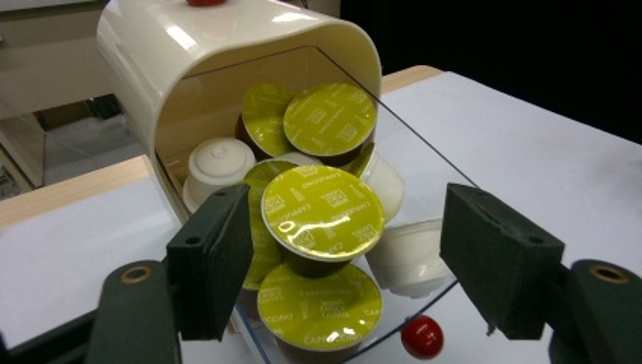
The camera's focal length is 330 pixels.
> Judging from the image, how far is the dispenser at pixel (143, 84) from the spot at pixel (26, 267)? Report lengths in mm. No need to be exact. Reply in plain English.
approx 284mm
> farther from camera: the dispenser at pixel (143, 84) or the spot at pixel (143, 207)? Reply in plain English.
The spot at pixel (143, 207) lies farther out.
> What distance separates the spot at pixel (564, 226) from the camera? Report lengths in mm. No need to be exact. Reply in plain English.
Close to 325mm.
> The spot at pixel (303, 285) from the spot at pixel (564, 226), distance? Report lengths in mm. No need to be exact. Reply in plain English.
Roughly 310mm.
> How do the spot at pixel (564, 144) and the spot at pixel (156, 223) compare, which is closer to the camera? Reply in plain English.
the spot at pixel (156, 223)
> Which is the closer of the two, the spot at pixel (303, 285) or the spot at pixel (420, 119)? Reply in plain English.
The spot at pixel (303, 285), it seems.
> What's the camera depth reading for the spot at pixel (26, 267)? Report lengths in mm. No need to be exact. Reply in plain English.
Looks like 305mm.
